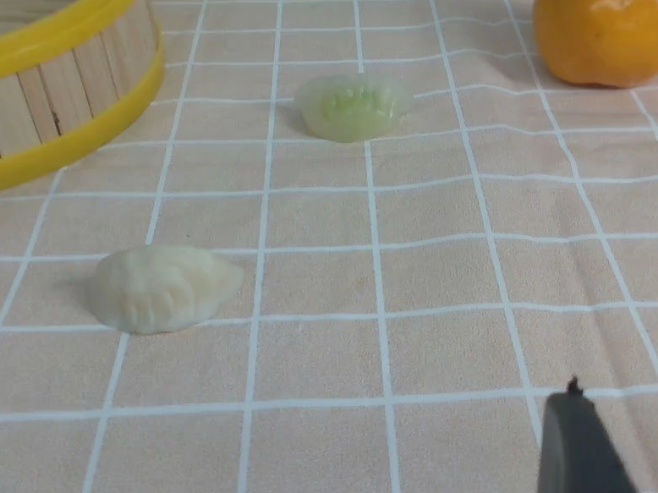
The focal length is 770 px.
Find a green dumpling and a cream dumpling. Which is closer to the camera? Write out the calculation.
Green dumpling: at (351, 106), depth ≈ 37.5 cm
Cream dumpling: at (162, 287), depth ≈ 28.3 cm
Depths: 28.3 < 37.5
Closer to the camera: cream dumpling
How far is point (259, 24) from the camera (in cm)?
46.7
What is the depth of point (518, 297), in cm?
29.9
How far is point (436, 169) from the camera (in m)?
0.36
